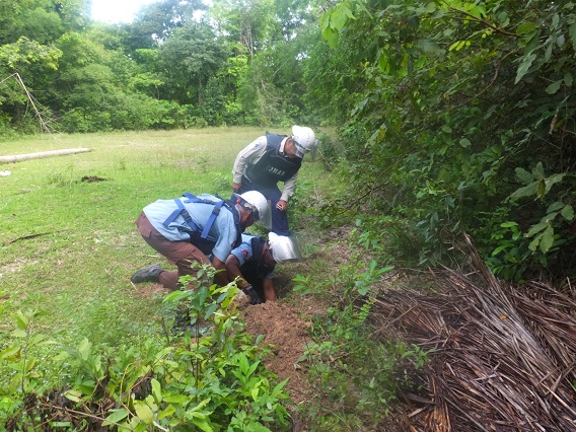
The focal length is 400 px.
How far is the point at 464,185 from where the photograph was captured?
2.60m

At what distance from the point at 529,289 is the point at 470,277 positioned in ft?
1.07

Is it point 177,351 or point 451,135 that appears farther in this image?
point 451,135

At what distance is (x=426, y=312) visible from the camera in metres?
2.34

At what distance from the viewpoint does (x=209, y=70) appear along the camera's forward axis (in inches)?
520

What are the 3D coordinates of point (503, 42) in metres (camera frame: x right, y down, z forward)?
(1.21, -0.98, 2.24)

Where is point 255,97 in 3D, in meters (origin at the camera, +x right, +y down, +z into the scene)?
(-1.10, -3.93, 13.25)

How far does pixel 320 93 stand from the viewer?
8601mm

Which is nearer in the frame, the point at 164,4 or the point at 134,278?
the point at 134,278

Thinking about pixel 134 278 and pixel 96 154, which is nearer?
pixel 134 278

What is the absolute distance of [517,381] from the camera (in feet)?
5.94

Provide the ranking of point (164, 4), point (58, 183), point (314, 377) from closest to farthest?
point (314, 377)
point (58, 183)
point (164, 4)

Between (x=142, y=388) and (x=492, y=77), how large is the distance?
2701 millimetres

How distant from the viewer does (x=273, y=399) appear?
1.60 m

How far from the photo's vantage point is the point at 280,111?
12867mm

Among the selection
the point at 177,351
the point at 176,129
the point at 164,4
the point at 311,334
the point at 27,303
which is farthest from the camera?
the point at 176,129

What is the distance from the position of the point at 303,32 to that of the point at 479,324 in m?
10.2

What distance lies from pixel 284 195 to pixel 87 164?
7.48 m

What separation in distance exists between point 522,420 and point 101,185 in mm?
7648

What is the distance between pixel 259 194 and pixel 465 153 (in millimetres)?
1838

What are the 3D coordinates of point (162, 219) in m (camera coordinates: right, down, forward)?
(-1.06, 0.03, 3.37)

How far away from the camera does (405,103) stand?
8.79 ft

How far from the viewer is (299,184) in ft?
17.5
